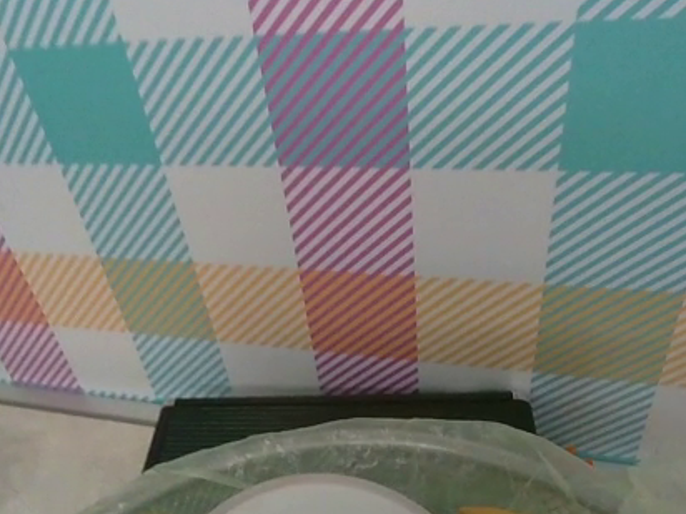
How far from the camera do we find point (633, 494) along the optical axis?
0.613 feet

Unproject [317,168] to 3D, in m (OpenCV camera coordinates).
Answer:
(-0.017, -0.057, 0.434)

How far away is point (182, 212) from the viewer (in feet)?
1.59

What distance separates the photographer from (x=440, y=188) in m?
0.42

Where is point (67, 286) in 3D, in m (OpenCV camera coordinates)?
(-0.244, 0.026, 0.565)

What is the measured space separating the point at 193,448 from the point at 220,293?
0.12 metres

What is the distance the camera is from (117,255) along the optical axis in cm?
52.7

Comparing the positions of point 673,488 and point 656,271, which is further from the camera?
point 656,271

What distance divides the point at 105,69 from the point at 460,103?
225 mm

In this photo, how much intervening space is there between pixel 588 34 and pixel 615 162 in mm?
77

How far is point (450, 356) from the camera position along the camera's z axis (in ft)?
1.68

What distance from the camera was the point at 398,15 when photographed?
0.36 metres

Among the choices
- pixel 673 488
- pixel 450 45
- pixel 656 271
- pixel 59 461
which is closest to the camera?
pixel 673 488

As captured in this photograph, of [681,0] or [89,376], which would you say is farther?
[89,376]

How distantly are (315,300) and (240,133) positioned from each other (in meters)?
0.14

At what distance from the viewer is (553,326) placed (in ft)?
1.55

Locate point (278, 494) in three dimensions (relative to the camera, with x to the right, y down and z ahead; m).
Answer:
(-0.008, 0.029, 0.077)

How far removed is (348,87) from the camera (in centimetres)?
39.4

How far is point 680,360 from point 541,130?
0.21 meters

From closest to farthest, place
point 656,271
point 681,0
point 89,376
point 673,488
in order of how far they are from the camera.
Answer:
1. point 673,488
2. point 681,0
3. point 656,271
4. point 89,376

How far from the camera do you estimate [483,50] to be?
36.5cm

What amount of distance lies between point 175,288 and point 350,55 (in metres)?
0.25

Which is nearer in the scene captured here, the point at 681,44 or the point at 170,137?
the point at 681,44
